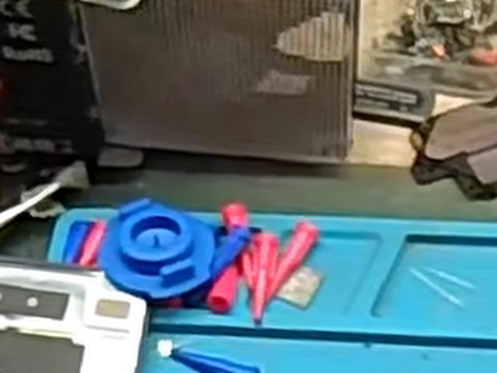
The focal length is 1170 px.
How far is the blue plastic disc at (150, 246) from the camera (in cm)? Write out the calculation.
Endpoints: (99, 253), (215, 253)
True span ≈ 3.5 cm
Apparent span = 215 - 99 = 116 px
Depth = focal length × true span / apparent span = 1170 × 3.5 / 116 = 35.3 cm
